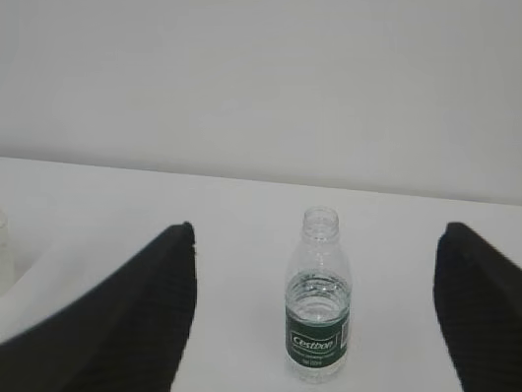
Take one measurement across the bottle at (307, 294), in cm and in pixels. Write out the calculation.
Actual span ≈ 5.9 cm
Opposite edges: (284, 294), (351, 294)
Span in the image = 351 - 284 = 67 px
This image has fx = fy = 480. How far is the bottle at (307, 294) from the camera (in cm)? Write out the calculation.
Depth = focal length × actual span / span in the image = 480 × 5.9 / 67 = 42.3 cm
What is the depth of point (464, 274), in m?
0.101
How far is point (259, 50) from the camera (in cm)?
66.1
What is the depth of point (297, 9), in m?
0.624
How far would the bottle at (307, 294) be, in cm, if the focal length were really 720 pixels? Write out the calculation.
Depth = focal length × actual span / span in the image = 720 × 5.9 / 67 = 63.4 cm
